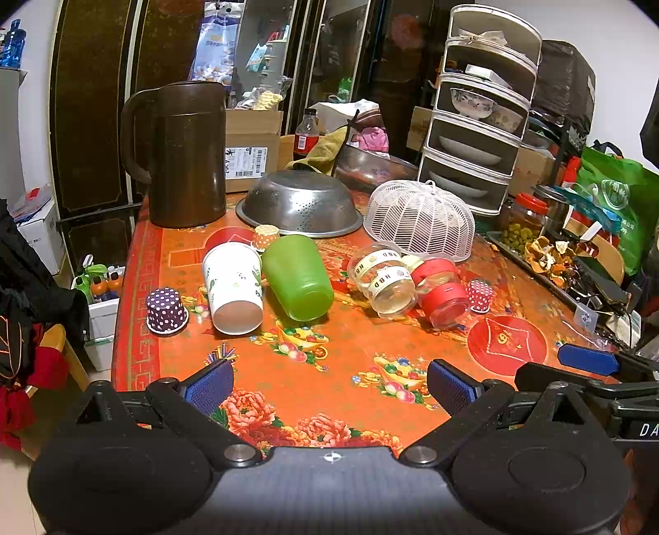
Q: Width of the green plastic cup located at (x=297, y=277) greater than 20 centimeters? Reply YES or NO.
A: NO
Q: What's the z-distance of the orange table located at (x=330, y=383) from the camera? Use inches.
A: Roughly 11.0 inches
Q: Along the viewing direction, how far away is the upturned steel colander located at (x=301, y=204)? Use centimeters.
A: Roughly 51.0 centimeters
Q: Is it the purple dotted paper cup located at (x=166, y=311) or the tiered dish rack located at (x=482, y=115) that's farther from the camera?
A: The tiered dish rack
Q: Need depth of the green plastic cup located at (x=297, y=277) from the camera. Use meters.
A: Roughly 0.314 meters
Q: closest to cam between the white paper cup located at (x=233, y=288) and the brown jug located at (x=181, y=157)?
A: The white paper cup
